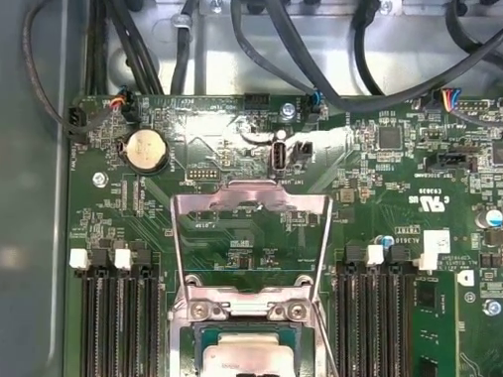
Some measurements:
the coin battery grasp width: 22 mm
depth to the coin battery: 193 mm
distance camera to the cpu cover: 187 mm
